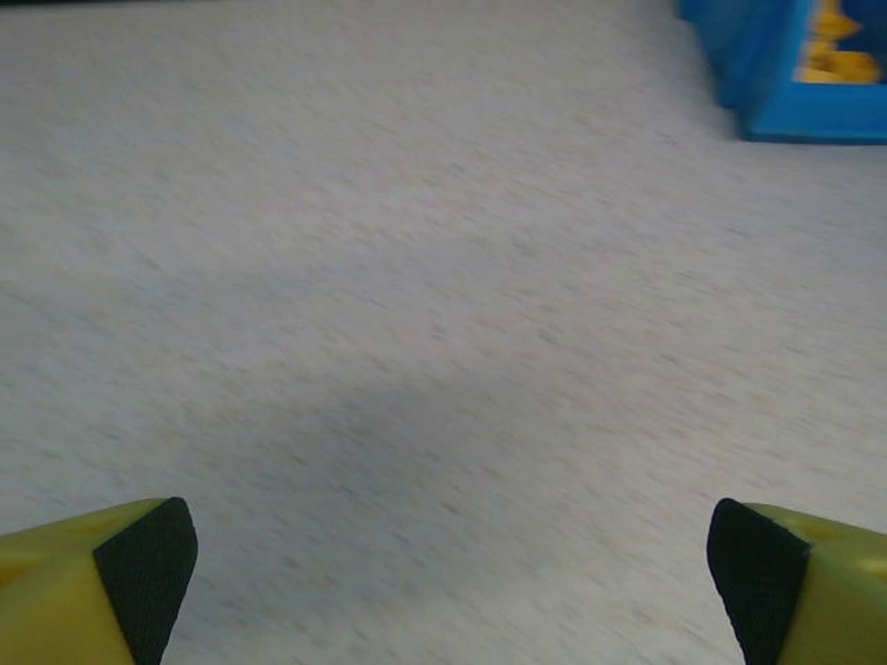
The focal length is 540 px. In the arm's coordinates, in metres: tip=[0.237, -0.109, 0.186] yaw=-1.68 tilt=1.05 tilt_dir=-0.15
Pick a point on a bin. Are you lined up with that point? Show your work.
Bin: pixel (776, 83)
Where the gripper would land if lowered straight down: (423, 620)
Offset right in the image ~ 0.233 m
Offset up in the image ~ 0.324 m
Image right, in the arm's axes = (cos(yaw), sin(yaw)) = (cos(-1.68), sin(-1.68)) = (-0.109, -0.994)
Image up, in the arm's axes = (-sin(yaw), cos(yaw)) = (0.994, -0.109)
Move = offset right * image right + offset up * image up = 0.233 * (-0.109, -0.994) + 0.324 * (0.994, -0.109) = (0.297, -0.267) m
New position = tip + move = (0.237, -0.109) + (0.297, -0.267) = (0.534, -0.376) m
Length of the move = sqrt(0.297**2 + (-0.267)**2) = 0.399 m
Lined up (within 0.02 m)? 0.399 >= 0.02, so no
